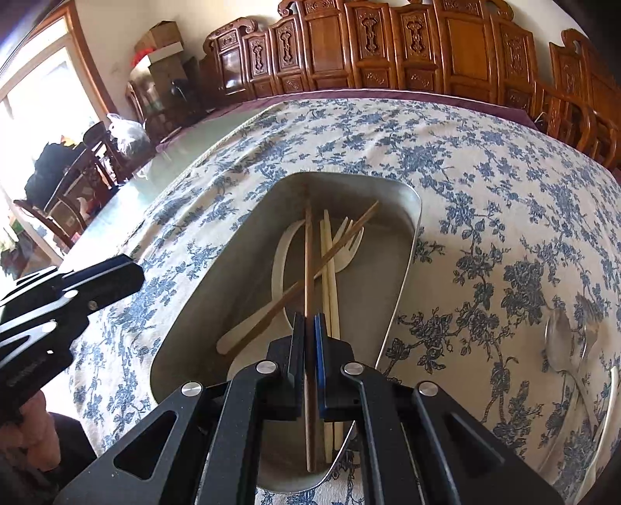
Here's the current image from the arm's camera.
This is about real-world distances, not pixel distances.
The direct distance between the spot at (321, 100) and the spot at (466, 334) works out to 60.6 centimeters.
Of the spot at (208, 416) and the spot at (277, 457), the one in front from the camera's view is the spot at (208, 416).
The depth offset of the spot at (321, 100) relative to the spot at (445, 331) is 37.1 centimeters.
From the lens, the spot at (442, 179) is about 23.3 centimeters away.
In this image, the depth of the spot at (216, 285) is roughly 16.1 centimeters.
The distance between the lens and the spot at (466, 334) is 13.7 centimeters.
